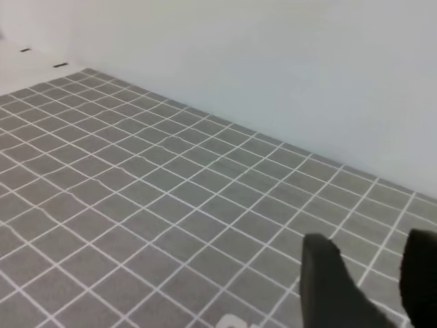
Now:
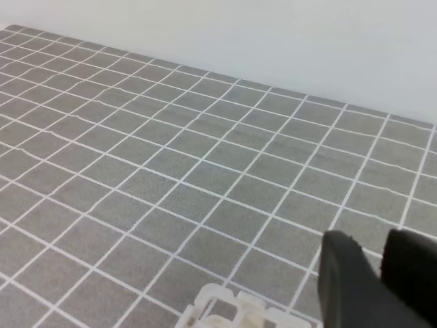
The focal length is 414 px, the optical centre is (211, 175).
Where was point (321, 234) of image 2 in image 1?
hidden
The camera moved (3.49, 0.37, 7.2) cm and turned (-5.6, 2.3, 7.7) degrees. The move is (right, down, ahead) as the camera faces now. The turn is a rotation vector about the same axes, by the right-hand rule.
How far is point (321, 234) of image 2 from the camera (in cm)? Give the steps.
In image 1: hidden, so can't triangulate
Depth by eye ≈ 33.3 cm
